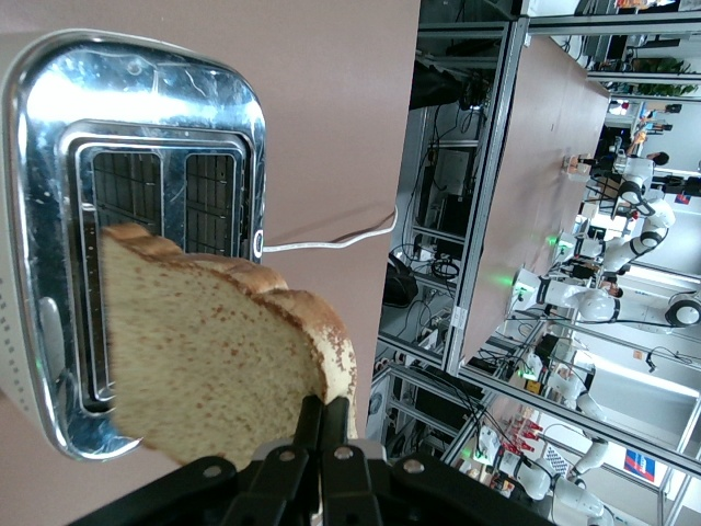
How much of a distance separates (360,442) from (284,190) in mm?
479

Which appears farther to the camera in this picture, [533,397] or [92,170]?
[533,397]

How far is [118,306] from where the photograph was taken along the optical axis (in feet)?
0.676

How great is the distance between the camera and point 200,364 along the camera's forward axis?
0.185m

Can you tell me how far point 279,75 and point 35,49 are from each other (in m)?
0.366

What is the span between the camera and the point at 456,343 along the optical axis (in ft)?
5.087

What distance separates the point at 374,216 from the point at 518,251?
127.6 centimetres

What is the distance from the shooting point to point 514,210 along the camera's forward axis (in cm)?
161.1

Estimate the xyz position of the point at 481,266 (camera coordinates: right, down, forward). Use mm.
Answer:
(438, 7, 1447)

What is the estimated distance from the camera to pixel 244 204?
29.1 centimetres

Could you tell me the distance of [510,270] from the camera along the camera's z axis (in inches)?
72.34

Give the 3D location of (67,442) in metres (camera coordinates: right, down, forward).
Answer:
(-0.157, 0.097, 0.230)

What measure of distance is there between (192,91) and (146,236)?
8.6cm

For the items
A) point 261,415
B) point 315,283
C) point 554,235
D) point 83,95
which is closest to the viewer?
point 261,415

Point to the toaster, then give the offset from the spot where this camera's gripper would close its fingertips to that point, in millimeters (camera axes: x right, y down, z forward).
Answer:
(141,100), offset (-97, -143, 50)

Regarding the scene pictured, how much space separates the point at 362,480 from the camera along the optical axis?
10.2 cm

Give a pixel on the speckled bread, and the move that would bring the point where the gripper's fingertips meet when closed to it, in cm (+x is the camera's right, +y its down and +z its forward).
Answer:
(214, 367), offset (-4.9, -1.6, 1.7)

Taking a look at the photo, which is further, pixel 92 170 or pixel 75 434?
pixel 75 434

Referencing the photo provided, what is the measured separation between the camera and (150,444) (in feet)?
0.691
